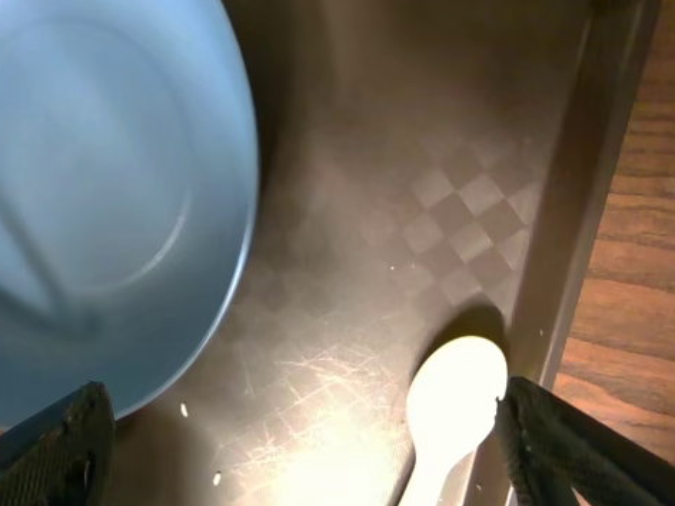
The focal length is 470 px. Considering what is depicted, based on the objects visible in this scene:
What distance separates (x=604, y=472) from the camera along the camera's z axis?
65 millimetres

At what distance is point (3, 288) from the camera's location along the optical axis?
205mm

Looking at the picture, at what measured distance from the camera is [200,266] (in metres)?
0.183

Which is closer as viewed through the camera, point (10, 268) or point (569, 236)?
point (569, 236)

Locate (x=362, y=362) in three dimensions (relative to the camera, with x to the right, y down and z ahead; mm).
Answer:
(10, 45, 191)

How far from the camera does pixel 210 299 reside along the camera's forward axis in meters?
0.155

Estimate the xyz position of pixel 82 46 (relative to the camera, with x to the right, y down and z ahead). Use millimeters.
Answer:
(-105, -85, 180)

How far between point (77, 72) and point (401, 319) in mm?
167

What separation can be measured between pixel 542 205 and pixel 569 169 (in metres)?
0.015

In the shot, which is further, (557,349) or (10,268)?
(10,268)

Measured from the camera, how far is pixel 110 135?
18.7 cm

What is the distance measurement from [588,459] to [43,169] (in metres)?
0.218

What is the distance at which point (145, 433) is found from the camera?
214mm

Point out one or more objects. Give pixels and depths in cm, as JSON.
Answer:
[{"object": "dark-blue plate", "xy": [32, 183], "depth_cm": 19.6}]

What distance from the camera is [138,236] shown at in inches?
7.66

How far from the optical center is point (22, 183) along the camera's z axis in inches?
7.76

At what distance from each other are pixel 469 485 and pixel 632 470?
5.70 inches
